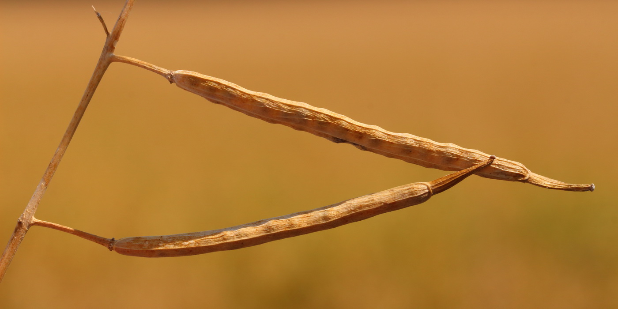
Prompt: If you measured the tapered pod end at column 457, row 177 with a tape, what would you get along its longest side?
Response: 0.4 inches.

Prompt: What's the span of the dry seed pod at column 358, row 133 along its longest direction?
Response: 3.0 inches.

